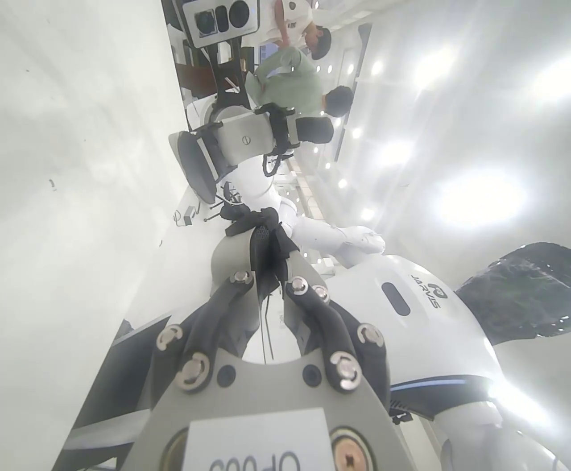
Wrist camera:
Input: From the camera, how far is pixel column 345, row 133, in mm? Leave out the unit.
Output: 5385
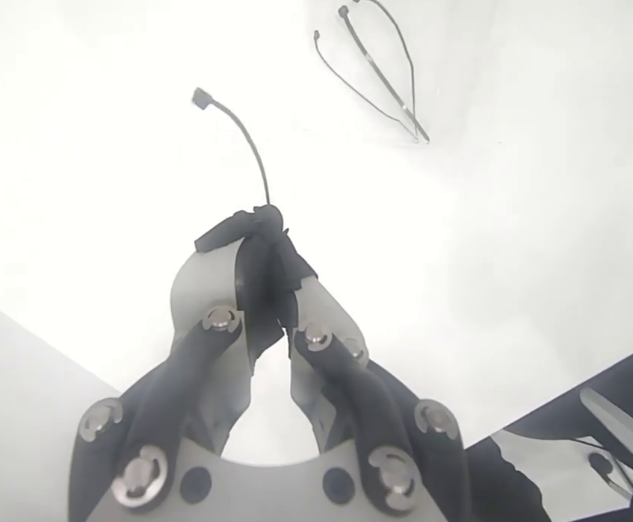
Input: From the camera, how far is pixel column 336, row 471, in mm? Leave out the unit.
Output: 66
